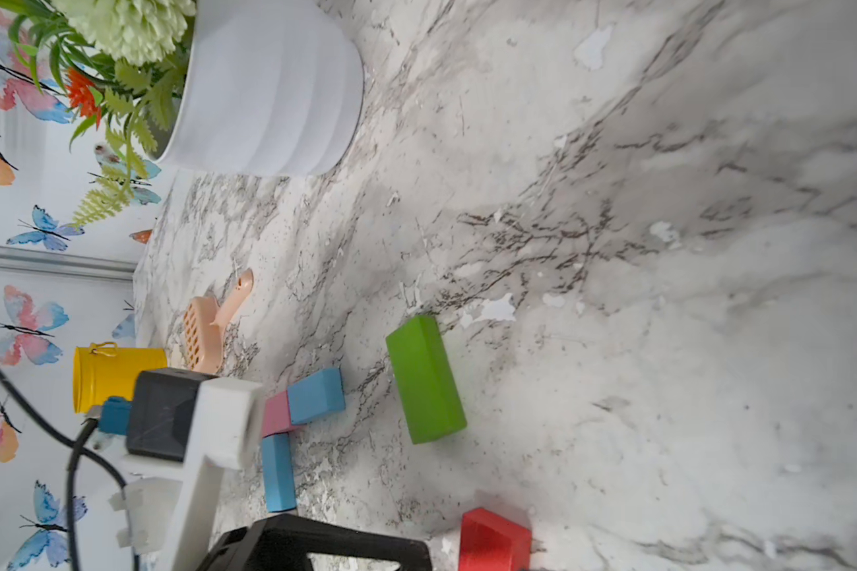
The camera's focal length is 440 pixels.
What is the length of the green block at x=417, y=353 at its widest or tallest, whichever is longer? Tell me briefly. 0.061 m or so.
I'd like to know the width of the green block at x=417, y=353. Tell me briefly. I'd estimate 0.031 m.
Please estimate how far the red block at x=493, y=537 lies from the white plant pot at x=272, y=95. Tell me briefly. About 0.247 m apart.
